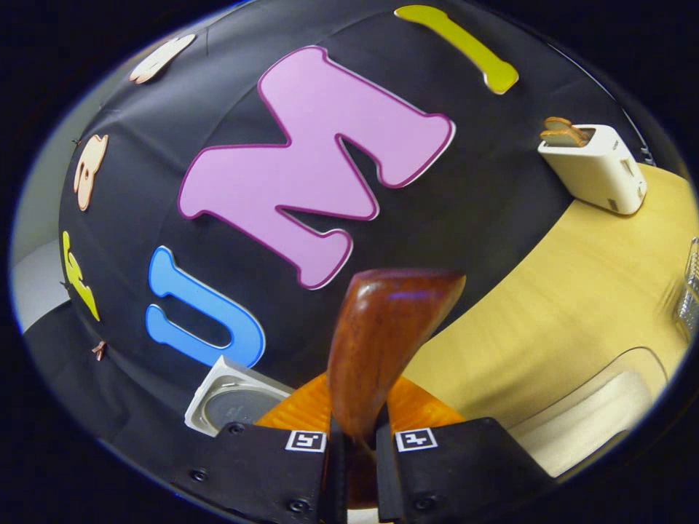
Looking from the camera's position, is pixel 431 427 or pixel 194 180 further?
pixel 194 180

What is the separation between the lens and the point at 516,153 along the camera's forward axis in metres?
0.293

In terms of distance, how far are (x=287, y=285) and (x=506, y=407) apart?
1.460 feet

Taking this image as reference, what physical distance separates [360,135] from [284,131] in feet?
0.336

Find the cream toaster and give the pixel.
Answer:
(593, 171)

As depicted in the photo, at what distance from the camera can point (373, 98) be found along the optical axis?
0.792ft

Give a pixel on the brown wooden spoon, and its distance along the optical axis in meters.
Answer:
(386, 343), 0.066 meters

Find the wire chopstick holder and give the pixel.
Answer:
(690, 295)

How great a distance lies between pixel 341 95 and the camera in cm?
23.8

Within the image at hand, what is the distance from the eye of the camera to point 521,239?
38.4 cm

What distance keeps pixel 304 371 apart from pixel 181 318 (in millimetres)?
318

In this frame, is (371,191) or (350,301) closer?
(350,301)

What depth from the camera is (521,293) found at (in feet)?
1.263

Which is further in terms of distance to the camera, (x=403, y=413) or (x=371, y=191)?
(x=371, y=191)

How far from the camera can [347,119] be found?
256 mm

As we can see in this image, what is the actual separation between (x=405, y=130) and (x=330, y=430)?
0.355m

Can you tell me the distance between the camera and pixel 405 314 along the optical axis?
0.211ft

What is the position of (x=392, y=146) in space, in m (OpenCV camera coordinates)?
(0.057, -0.179, 0.278)

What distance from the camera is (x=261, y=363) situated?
1.530 feet

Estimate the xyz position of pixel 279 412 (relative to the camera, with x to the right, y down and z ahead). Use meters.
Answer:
(-0.032, 0.077, 0.081)
